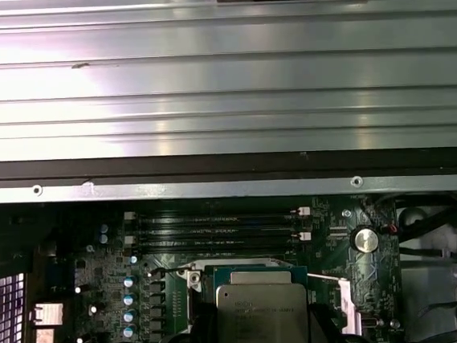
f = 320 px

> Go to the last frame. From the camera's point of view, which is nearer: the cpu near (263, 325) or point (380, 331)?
The cpu near (263, 325).
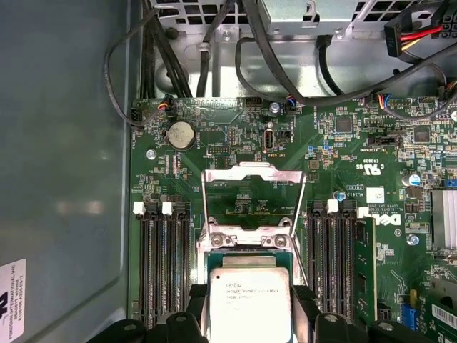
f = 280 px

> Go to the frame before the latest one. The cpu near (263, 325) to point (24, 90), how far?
~34.1 centimetres.
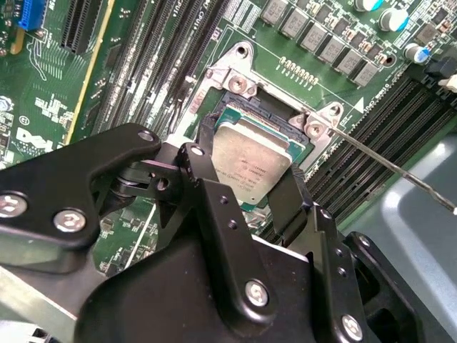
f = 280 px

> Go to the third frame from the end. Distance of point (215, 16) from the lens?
~33.5 centimetres.
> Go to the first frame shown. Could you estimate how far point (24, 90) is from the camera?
~34.0 centimetres.
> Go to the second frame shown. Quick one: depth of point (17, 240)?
~11.0 centimetres.
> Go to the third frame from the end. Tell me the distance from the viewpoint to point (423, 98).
~31.0 centimetres.
